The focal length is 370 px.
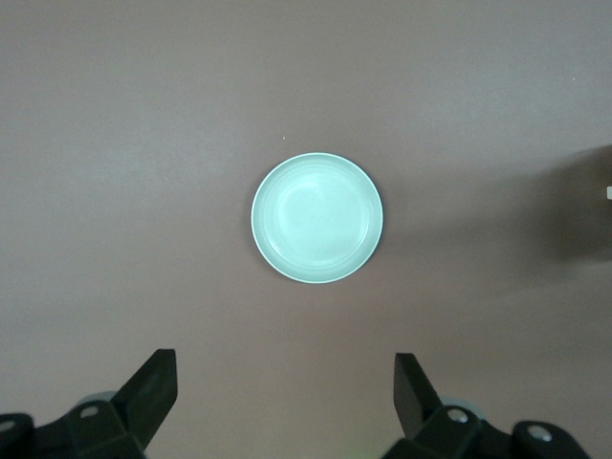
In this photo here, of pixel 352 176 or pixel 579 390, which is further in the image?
pixel 579 390

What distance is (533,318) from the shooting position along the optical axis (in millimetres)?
563

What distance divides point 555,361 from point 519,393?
7.3 centimetres

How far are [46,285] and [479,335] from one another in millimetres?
674

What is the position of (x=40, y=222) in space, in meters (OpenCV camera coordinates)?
(-0.404, -0.018, 0.555)

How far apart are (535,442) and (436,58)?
0.52m

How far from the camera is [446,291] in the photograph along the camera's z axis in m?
0.56

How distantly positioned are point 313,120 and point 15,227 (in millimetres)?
475

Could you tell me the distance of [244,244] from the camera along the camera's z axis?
556mm

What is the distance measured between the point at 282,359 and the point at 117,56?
0.50 metres

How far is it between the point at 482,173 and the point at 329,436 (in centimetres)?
47.2

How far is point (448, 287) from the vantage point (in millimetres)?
558

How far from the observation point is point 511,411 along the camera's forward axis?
59.0 cm

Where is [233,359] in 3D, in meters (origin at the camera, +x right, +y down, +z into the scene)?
(-0.118, 0.196, 0.583)

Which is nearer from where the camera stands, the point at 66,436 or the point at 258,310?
the point at 66,436

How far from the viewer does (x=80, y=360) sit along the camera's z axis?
1.937 feet

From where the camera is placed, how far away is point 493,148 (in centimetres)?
52.2

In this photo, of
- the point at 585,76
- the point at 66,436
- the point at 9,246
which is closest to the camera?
the point at 66,436

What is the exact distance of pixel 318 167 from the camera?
53.0 centimetres

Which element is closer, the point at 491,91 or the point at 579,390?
the point at 491,91

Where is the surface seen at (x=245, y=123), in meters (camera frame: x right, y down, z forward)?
(-0.090, -0.157, 0.527)

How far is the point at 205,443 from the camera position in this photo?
0.61 m

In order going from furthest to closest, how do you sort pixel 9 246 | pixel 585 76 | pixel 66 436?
pixel 9 246, pixel 585 76, pixel 66 436
